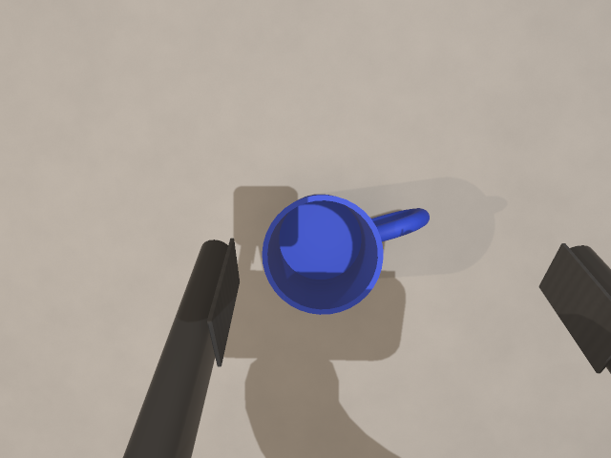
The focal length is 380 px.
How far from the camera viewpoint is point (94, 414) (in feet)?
0.986

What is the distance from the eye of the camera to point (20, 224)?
0.286 meters

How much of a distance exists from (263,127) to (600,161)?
0.805 ft

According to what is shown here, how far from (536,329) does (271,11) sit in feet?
1.003

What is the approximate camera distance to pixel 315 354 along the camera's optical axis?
0.957 ft

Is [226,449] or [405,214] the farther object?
[226,449]

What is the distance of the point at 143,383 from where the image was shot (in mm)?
297

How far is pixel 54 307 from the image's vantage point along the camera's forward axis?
292 millimetres

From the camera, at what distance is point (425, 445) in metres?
0.297

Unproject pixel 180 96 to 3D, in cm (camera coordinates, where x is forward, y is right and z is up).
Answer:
(27.4, -9.1, 9.6)

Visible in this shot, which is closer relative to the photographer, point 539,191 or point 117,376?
point 539,191

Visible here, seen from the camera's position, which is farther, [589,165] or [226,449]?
[226,449]

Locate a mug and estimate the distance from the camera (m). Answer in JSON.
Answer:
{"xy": [329, 251], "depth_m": 0.279}

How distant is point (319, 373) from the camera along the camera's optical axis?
0.293 m

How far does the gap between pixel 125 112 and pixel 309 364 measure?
0.235 meters

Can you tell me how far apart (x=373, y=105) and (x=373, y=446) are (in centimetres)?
26.3

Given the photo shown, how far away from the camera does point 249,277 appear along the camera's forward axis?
0.940 feet

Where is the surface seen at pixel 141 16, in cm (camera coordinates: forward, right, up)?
(26.9, -11.7, 15.2)
